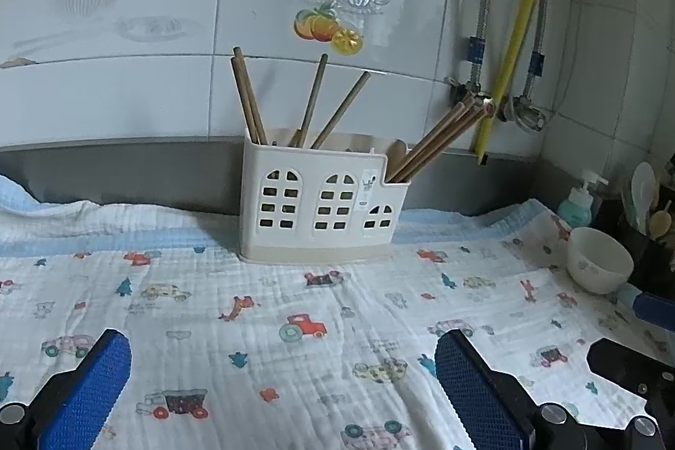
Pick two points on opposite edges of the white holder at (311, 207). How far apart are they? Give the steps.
True span ≈ 14.6 cm
Edge pixels: (321, 261), (327, 138)
Span in the image = sqrt((327 - 321)^2 + (261 - 138)^2) = 123 px
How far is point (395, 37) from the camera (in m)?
0.48
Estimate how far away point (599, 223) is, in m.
0.51
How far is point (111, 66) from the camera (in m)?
0.41
